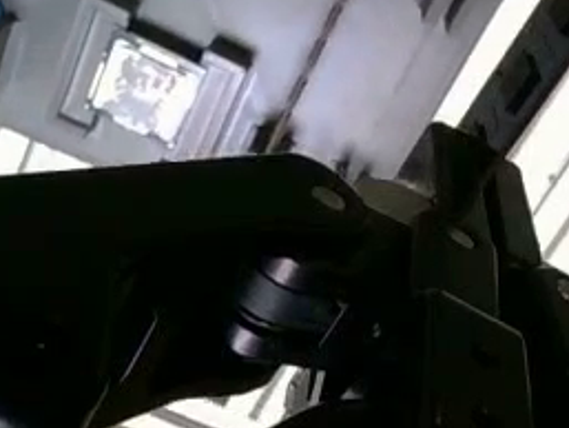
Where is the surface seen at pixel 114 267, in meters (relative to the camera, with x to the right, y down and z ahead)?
(-0.016, 0.005, 0.087)

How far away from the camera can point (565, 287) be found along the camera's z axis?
0.395ft

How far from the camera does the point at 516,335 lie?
0.095 m

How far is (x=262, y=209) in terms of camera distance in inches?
4.05

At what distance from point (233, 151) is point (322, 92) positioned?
0.145 feet

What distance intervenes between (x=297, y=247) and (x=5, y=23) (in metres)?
0.275

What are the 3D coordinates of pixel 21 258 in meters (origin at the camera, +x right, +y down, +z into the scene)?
(-0.023, 0.004, 0.083)

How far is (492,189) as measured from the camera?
0.462 feet

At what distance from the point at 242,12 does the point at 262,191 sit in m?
0.243

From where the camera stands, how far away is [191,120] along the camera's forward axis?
35.1cm

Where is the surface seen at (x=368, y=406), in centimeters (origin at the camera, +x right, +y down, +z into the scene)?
(0.9, 2.0, 9.0)

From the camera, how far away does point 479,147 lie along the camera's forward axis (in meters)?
0.149

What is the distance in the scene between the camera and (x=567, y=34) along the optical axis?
0.139 m

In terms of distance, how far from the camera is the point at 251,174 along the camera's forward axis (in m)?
0.109

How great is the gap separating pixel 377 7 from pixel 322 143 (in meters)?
0.060

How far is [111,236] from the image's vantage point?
9.0 centimetres
